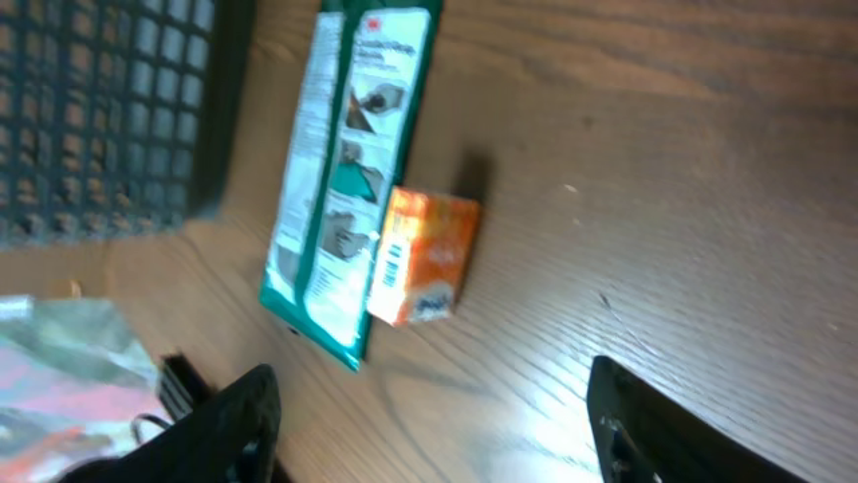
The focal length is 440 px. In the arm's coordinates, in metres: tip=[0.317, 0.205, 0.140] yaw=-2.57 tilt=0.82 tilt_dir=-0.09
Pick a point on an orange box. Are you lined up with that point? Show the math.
Orange box: at (431, 222)
Going straight down, the gripper lands at: (628, 323)
Offset right in the image ≈ -0.088 m
Offset up in the image ≈ 0.050 m
Image right, in the arm's axes = (cos(yaw), sin(yaw)) = (cos(-2.57), sin(-2.57)) = (-0.841, -0.541)
Image up, in the arm's axes = (-sin(yaw), cos(yaw)) = (0.541, -0.841)
Move = offset right × image right + offset up × image up = -0.088 × (-0.841, -0.541) + 0.050 × (0.541, -0.841) = (0.101, 0.006) m
New position = tip + move = (0.317, 0.205) + (0.101, 0.006) = (0.418, 0.211) m
Distance to move = √(0.101² + 0.006²) = 0.101 m
Lined up (within 0.02 m)? 0.101 ≥ 0.02, so no
